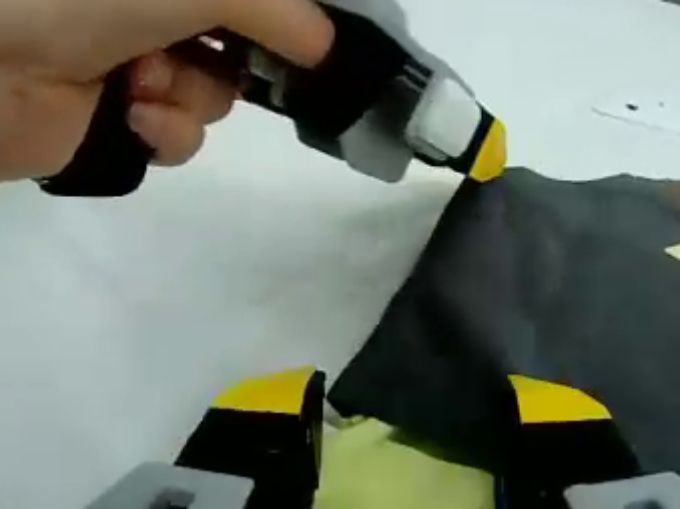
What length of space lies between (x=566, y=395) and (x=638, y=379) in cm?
5.3

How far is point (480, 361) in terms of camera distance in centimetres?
13.6

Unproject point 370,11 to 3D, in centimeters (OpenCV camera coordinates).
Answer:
(0.6, -6.0, 9.2)

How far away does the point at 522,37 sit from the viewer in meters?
0.379

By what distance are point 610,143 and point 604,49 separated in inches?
8.30

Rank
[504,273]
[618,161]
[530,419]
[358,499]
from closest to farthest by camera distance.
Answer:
[530,419] → [358,499] → [504,273] → [618,161]

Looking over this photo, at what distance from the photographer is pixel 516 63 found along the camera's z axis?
329mm

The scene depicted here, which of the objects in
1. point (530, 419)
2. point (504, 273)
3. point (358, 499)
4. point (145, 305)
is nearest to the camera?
point (530, 419)

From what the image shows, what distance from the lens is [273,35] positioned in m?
0.090

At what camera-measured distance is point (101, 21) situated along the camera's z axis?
0.064 m

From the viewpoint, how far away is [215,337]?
175 millimetres

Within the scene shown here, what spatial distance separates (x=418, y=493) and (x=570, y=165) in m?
0.198

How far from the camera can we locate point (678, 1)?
130.3 centimetres

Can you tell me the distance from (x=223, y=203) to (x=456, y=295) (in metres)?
0.144

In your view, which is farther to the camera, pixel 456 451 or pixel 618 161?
pixel 618 161

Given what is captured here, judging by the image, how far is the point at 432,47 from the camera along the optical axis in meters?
0.373

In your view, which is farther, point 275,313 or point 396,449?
point 275,313

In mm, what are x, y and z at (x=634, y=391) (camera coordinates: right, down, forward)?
(98, 53, 115)

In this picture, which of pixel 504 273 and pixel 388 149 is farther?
pixel 504 273

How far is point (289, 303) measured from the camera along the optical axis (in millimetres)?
182

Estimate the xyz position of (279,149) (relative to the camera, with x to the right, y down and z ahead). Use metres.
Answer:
(-0.041, -0.068, 0.271)

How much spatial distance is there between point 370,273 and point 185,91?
114mm

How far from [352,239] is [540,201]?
0.317ft
